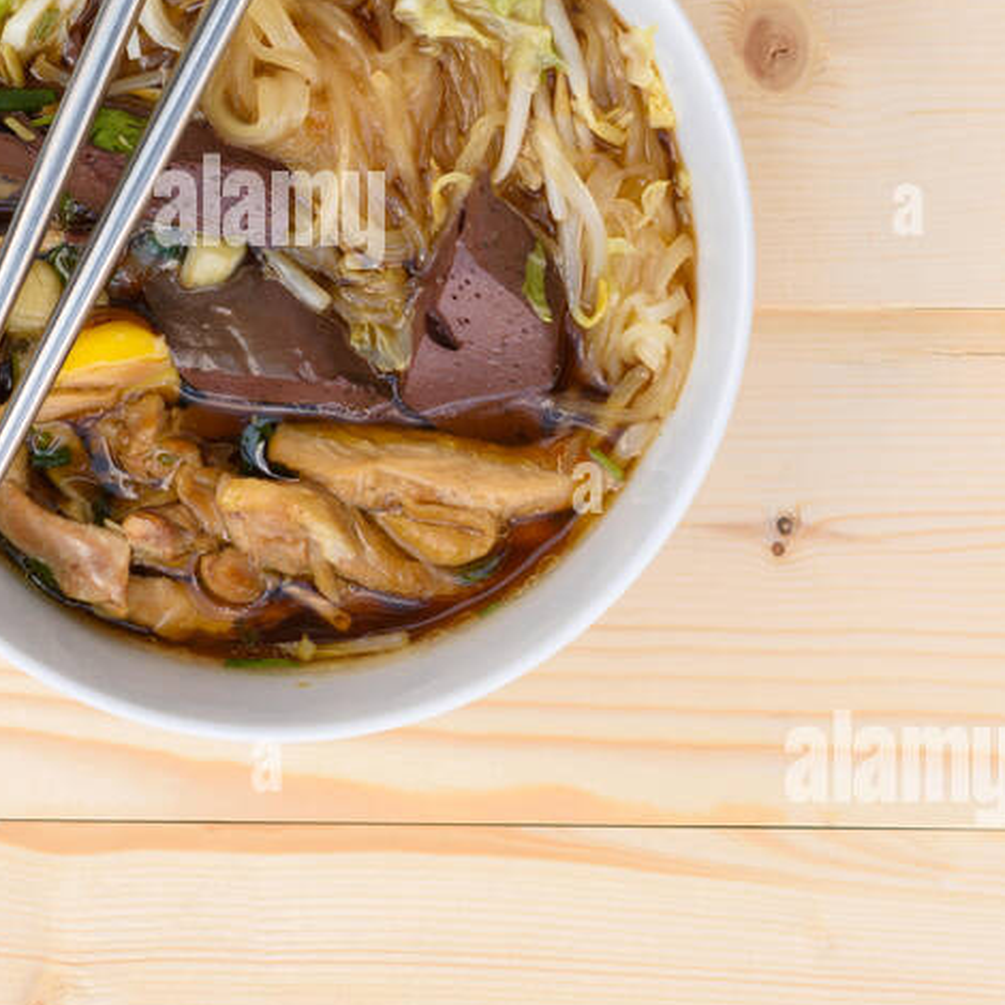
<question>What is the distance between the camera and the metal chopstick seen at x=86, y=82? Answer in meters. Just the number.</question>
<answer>0.38</answer>
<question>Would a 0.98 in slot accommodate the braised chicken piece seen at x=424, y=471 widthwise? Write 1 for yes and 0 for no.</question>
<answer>1</answer>
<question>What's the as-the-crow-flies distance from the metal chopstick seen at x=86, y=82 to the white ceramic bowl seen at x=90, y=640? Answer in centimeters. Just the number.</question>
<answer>10</answer>
